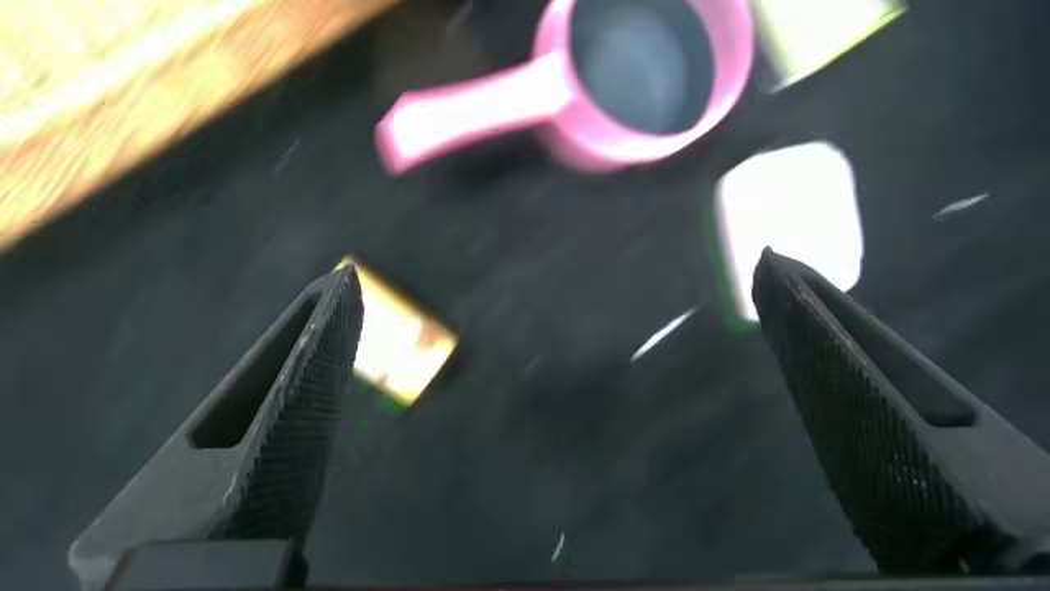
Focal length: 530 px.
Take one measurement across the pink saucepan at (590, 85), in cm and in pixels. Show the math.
True span ≈ 14.3 cm
Endpoints: (436, 87), (743, 84)
Span in the image = sqrt((743 - 436)^2 + (87 - 84)^2) = 307 px
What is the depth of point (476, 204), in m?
0.273
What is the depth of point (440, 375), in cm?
27.1
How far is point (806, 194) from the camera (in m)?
0.282
